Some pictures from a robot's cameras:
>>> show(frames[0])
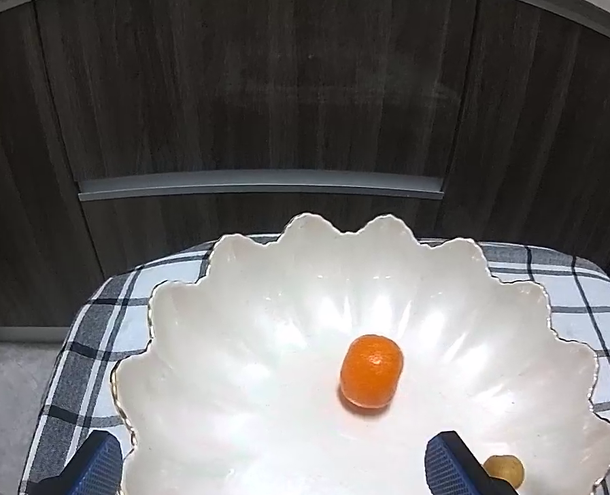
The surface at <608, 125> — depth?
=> 55.5 cm
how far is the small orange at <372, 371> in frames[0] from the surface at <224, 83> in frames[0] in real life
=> 44.3 cm
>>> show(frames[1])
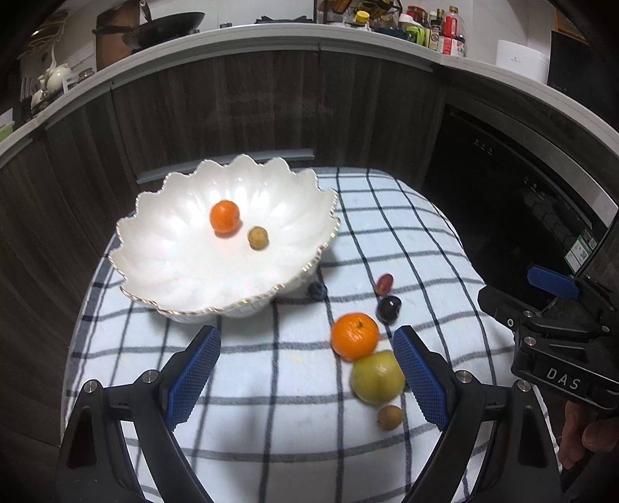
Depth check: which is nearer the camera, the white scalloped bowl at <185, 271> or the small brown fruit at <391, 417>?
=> the small brown fruit
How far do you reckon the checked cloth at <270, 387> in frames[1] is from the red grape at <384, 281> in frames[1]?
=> 16.5 cm
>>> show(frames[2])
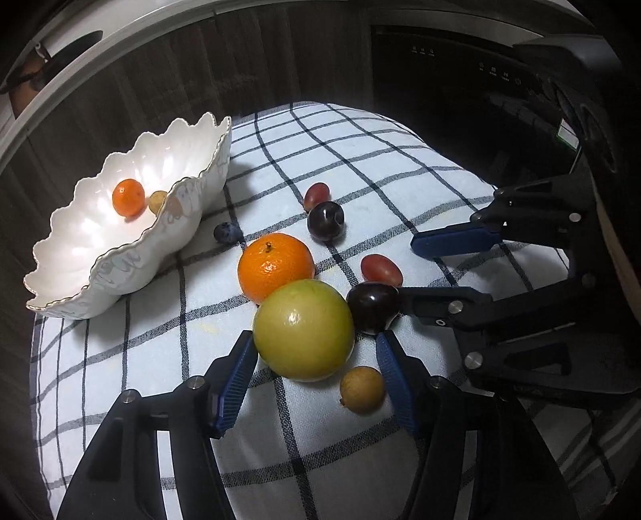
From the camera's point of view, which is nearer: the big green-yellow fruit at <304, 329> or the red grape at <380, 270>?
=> the big green-yellow fruit
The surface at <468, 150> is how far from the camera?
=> 42.3 cm
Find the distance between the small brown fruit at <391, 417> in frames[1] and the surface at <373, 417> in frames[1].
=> 2.1 cm
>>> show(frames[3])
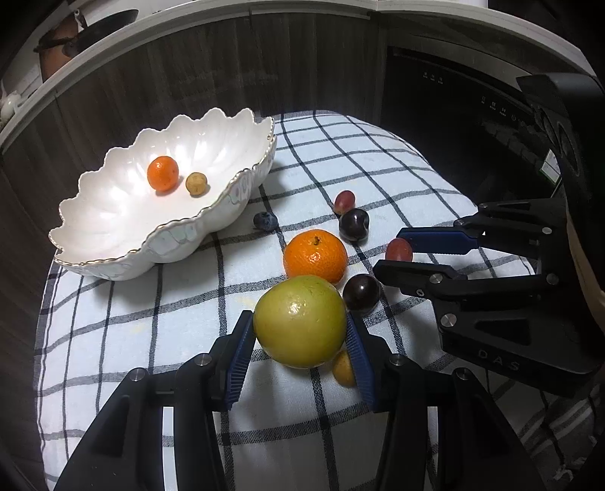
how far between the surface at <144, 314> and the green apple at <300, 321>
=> 14.8 cm
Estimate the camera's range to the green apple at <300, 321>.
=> 9.7 cm
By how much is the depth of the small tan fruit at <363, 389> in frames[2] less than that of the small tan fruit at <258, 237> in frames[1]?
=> 18.7 cm
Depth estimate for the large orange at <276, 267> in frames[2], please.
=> 12.8 cm
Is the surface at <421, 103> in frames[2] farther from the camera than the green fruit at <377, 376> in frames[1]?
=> yes
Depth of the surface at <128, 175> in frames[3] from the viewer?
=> 25.8 cm
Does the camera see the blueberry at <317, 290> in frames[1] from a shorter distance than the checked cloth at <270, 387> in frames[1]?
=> no
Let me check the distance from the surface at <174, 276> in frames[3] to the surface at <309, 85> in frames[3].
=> 65.3 cm
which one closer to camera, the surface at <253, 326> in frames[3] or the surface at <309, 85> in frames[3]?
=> the surface at <253, 326> in frames[3]
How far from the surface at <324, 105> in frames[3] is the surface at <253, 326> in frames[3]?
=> 72.5 cm
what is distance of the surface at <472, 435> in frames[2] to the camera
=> 8.7 cm
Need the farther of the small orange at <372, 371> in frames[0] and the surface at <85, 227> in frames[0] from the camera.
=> the surface at <85, 227> in frames[0]
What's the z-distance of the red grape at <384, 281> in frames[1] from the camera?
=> 25.9 cm
